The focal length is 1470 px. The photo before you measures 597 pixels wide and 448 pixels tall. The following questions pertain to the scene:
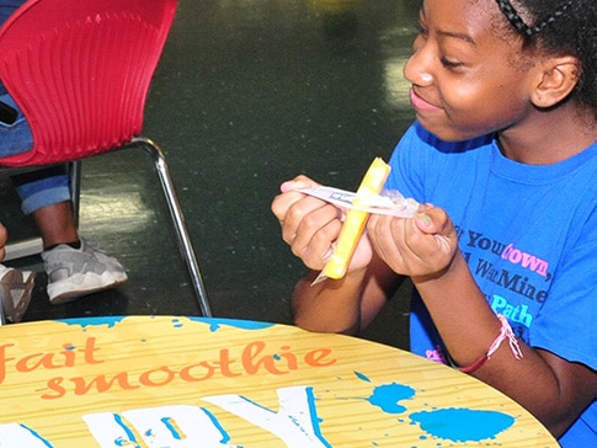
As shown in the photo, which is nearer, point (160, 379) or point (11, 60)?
point (160, 379)

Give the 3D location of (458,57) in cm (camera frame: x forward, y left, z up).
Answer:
(172, -18, 19)

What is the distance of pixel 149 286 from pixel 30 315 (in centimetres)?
33

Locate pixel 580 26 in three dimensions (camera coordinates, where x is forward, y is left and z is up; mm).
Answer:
(1692, -311, 220)

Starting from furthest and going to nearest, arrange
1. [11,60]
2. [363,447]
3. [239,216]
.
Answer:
[239,216] > [11,60] > [363,447]

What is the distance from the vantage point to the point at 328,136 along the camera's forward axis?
450 cm

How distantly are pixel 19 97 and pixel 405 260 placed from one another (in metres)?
1.38

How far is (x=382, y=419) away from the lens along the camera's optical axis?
148 centimetres

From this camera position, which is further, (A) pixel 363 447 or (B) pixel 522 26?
(B) pixel 522 26

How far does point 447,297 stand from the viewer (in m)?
1.59

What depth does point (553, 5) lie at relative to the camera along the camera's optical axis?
1.69 metres

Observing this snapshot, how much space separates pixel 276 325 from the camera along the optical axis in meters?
1.71

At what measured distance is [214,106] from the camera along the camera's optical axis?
4.81 metres

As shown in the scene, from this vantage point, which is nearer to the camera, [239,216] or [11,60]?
[11,60]

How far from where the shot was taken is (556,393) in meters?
1.60

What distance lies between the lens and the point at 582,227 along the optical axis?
1.67 m

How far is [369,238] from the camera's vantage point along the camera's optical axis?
163cm

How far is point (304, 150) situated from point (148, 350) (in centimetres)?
279

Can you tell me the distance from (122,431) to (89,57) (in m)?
1.51

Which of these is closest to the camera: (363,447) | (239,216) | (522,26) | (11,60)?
(363,447)

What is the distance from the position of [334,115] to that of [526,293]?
3.02 meters

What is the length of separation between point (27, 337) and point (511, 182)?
596 millimetres

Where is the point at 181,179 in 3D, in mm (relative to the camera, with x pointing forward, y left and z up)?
(4175, 331, 128)
